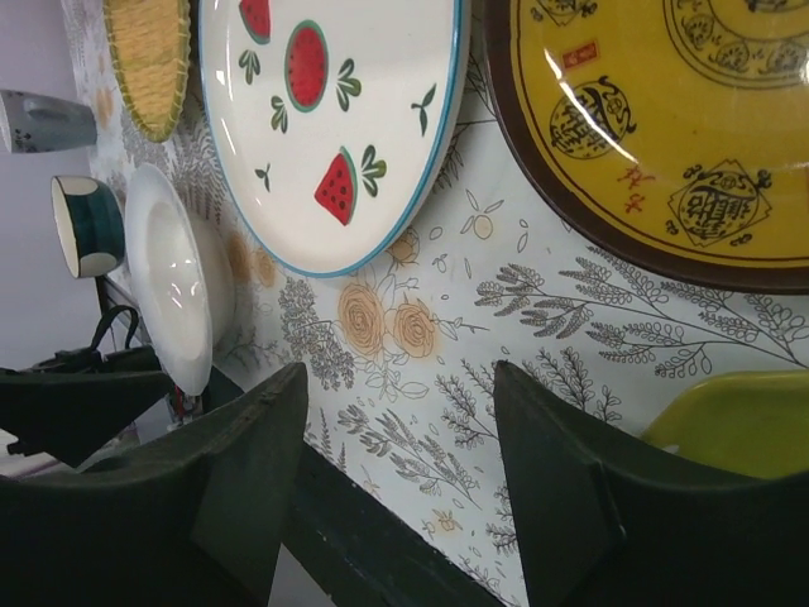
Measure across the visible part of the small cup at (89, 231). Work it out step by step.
Physical size ~ 10.7 cm
Edge pixels: (82, 177), (96, 276)
Size in the image = sqrt((96 - 82)**2 + (276 - 177)**2) = 100 px
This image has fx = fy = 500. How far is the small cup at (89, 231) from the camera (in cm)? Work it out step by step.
Distance = focal length * physical size / size in the image = 500 * 10.7 / 100 = 53.5 cm
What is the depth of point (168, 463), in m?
0.073
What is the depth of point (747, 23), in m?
0.115
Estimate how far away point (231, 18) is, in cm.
28.0
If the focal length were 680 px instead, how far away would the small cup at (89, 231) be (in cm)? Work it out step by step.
Distance = focal length * physical size / size in the image = 680 * 10.7 / 100 = 72.8 cm
